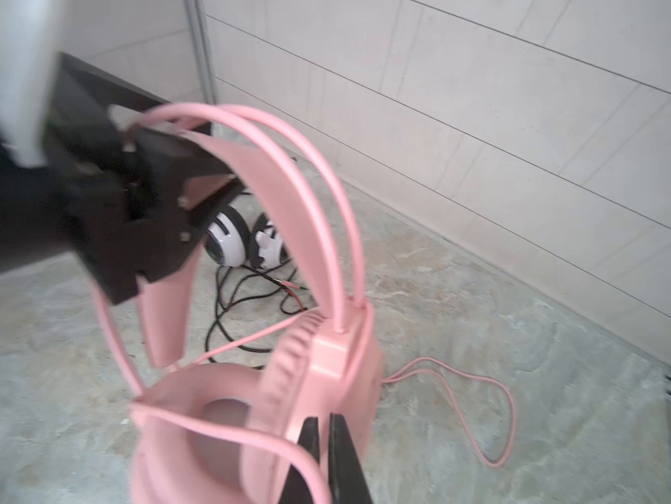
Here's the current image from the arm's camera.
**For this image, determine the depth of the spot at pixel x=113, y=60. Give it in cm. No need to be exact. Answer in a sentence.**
The z-distance from the camera to the spot at pixel x=113, y=60 is 58 cm.

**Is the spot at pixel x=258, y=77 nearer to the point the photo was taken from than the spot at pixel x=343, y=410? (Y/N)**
N

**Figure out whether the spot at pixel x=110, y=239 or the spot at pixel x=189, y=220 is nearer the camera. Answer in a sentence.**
Checking the spot at pixel x=189, y=220 against the spot at pixel x=110, y=239, the one with less depth is the spot at pixel x=110, y=239.

